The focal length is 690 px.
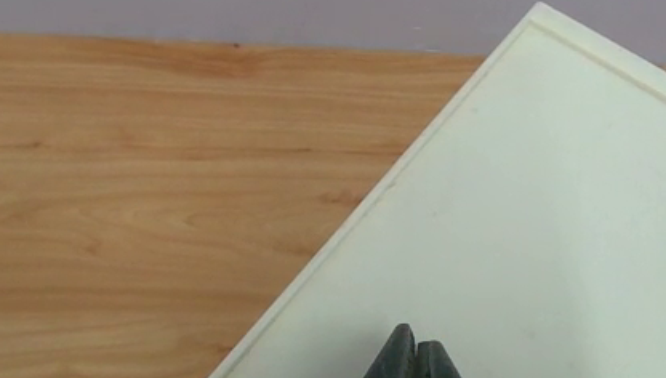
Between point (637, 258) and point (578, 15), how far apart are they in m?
0.36

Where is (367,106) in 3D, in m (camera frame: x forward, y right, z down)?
(0.495, 0.025, -0.057)

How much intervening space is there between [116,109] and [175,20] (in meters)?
0.07

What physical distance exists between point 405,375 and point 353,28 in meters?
0.42

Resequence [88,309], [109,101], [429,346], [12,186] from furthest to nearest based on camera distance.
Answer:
1. [109,101]
2. [12,186]
3. [88,309]
4. [429,346]

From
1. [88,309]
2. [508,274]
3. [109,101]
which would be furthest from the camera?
[109,101]

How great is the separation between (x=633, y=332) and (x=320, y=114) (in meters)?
0.35

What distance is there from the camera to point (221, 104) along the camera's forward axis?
1.615ft

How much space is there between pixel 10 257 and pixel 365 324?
0.33 metres

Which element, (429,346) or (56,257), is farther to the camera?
(56,257)

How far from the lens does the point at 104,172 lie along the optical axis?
0.46 metres

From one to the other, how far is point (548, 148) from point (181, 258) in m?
0.29

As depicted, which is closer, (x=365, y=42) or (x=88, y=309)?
(x=88, y=309)

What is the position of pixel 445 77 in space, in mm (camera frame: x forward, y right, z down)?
(512, 84, -81)

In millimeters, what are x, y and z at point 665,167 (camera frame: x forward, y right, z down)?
(184, 93, -7)

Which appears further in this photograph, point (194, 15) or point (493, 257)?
point (194, 15)

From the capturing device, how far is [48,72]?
502 millimetres

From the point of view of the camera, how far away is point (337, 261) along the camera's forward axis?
168mm

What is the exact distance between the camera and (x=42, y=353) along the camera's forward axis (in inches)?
15.51

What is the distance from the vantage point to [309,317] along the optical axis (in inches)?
6.34

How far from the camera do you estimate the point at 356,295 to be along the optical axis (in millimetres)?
164

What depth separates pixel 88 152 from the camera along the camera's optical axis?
468 mm

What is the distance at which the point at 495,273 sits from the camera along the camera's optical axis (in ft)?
0.55
